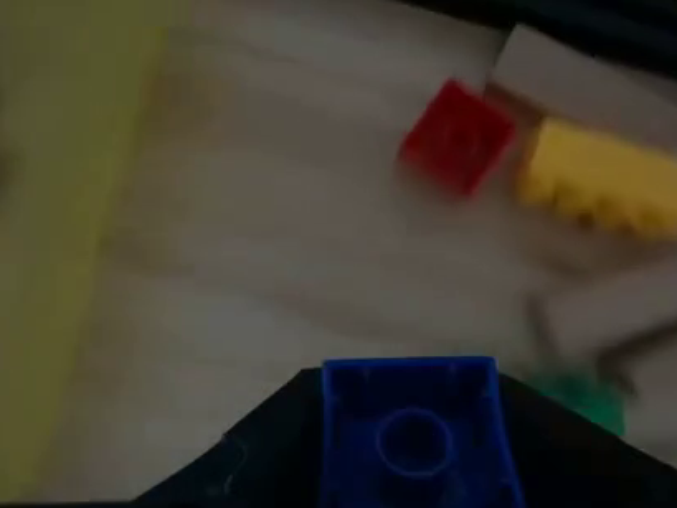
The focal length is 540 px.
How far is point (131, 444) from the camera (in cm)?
22.5
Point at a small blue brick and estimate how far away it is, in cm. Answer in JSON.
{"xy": [415, 454], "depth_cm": 9.1}
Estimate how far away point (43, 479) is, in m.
0.23
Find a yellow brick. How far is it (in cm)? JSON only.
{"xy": [618, 178], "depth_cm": 18.4}
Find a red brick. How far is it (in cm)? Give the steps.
Location: (454, 136)
Endpoints: (429, 180), (487, 99)
Apparent span = √((487 − 429)² + (180 − 99)²) = 100 px
Real span ≈ 3.5 cm
Depth = focal length × real span / apparent span = 540 × 3.5 / 100 = 18.9 cm
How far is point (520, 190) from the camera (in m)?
0.20
